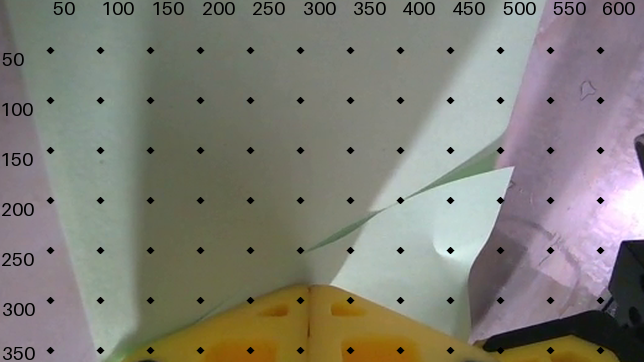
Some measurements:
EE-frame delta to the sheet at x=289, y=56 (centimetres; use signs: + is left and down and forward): (+0.3, -5.1, -0.1)
